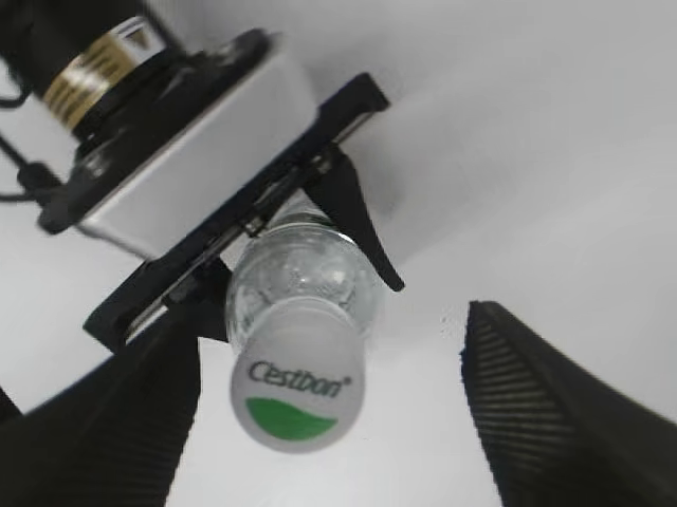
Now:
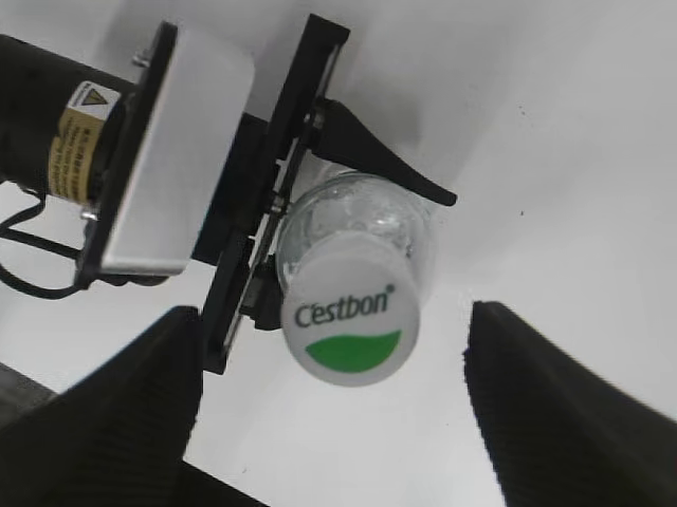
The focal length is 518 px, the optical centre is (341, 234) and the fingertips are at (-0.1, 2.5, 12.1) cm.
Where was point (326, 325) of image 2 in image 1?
[275, 387]
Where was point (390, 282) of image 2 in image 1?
[349, 375]
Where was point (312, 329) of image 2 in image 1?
[261, 385]
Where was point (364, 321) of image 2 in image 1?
[311, 398]
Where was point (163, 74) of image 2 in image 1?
[238, 80]
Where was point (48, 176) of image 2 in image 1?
[49, 86]
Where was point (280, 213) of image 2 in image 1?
[252, 234]
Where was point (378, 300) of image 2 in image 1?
[331, 386]
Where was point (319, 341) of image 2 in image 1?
[262, 398]
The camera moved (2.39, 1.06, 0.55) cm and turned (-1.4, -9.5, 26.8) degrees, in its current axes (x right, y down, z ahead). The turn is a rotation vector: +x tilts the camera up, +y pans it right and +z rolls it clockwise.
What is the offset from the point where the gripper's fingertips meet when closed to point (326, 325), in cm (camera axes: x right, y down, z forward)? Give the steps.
In image 1: (275, 387)
Lens distortion: small
With the camera's turn undone = (275, 387) rotated by (1.4, 9.5, -26.8) degrees = (431, 368)
Parallax in x = 431 - 326 = 105 px
Pixels from centre = 431 - 341 = 90 px
Depth = (focal length * move right - pixels from centre * move ahead) / parallax = (518 * 2.39 - 90 * 0.55) / 105 = (1238.02 - 49.5) / 105 = 1188.52 / 105 = 11.3 cm
Right of the camera = (x - centre x) * depth / focal length = (326 - 341) * 11.3 / 518 = -0.3 cm
Down from the camera = (y - centre y) * depth / focal length = (325 - 234) * 11.3 / 518 = 2.0 cm
From the fingertips = (right, down, depth) - fingertips = (-0.3, 2.0, 11.3) - (-0.1, 2.5, 12.1) = (-0.2, -0.5, -0.8) cm
Between the fingers? yes
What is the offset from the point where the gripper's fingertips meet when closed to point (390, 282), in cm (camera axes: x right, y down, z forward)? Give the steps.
In image 1: (349, 375)
Lens distortion: small
With the camera's turn undone = (349, 375) rotated by (1.4, 9.5, -26.8) degrees = (494, 326)
Parallax in x = 494 - 390 = 104 px
Pixels from centre = 494 - 341 = 153 px
Depth = (focal length * move right - pixels from centre * move ahead) / parallax = (518 * 2.39 - 153 * 0.55) / 104 = (1238.02 - 84.15) / 104 = 1153.87 / 104 = 11.1 cm
Right of the camera = (x - centre x) * depth / focal length = (390 - 341) * 11.1 / 518 = 1.1 cm
Down from the camera = (y - centre y) * depth / focal length = (282 - 234) * 11.1 / 518 = 1.0 cm
From the fingertips = (right, down, depth) - fingertips = (1.1, 1.0, 11.1) - (-0.1, 2.5, 12.1) = (1.2, -1.5, -1.0) cm
Between the fingers? maybe
